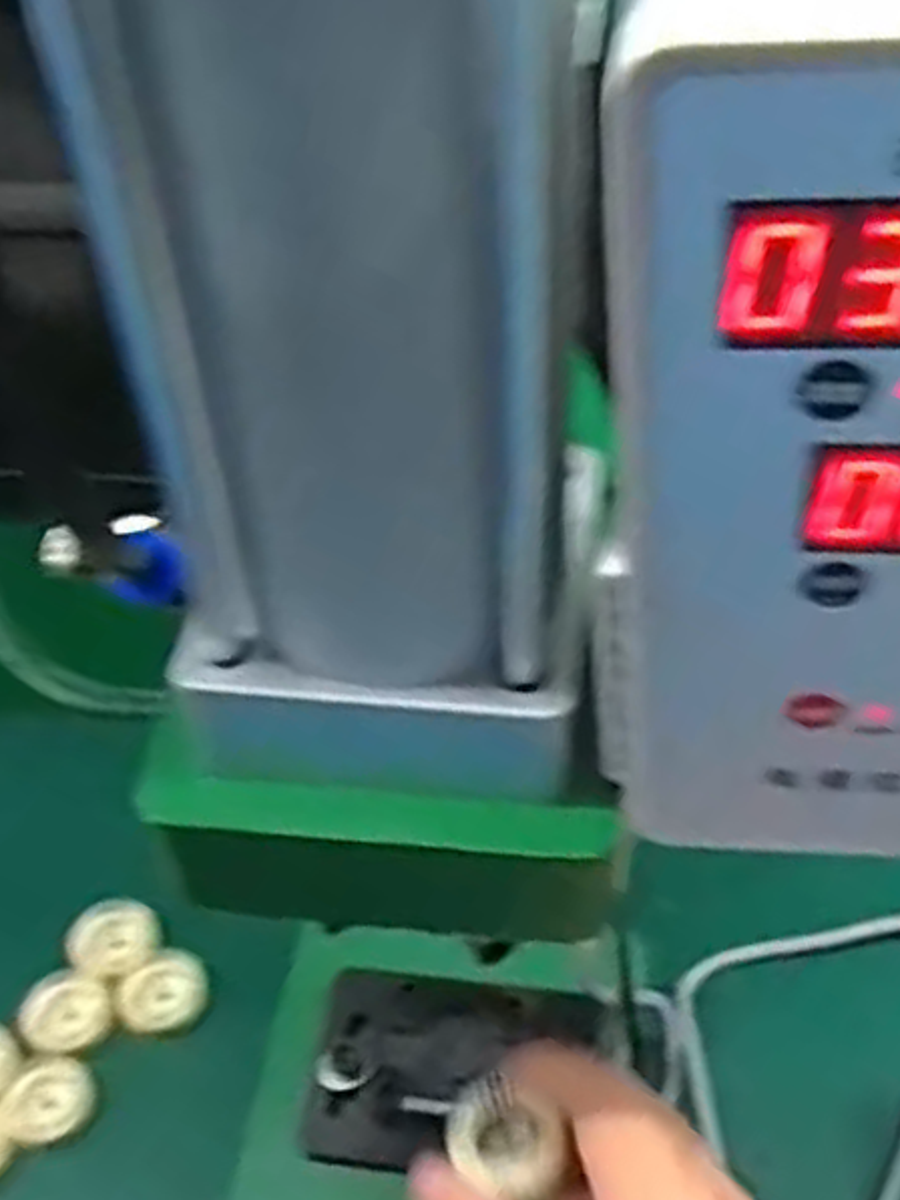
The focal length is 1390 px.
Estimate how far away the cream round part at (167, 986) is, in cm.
53.1
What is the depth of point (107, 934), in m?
0.538
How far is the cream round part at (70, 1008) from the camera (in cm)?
52.2
